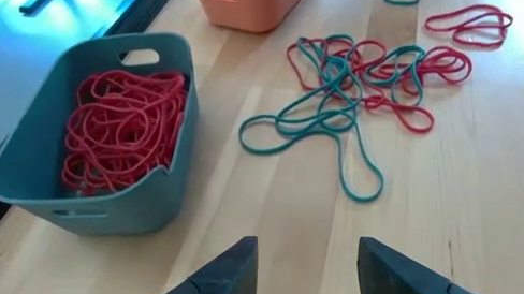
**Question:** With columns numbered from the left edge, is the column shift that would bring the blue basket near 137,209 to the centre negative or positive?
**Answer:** positive

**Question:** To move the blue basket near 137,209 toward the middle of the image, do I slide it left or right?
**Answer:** right

